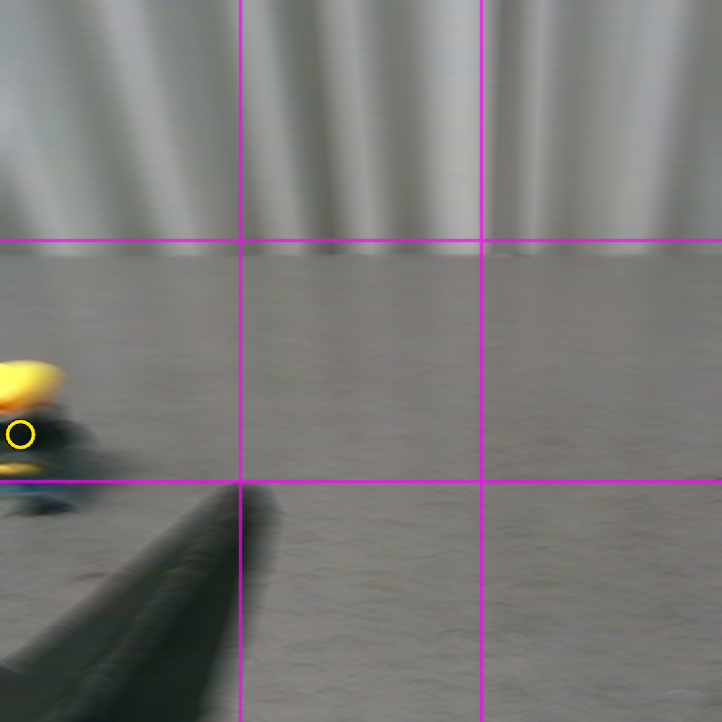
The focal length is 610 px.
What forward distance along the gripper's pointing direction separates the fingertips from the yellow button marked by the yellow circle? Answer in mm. 163 millimeters
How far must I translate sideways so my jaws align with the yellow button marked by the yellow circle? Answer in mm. 216 millimeters left
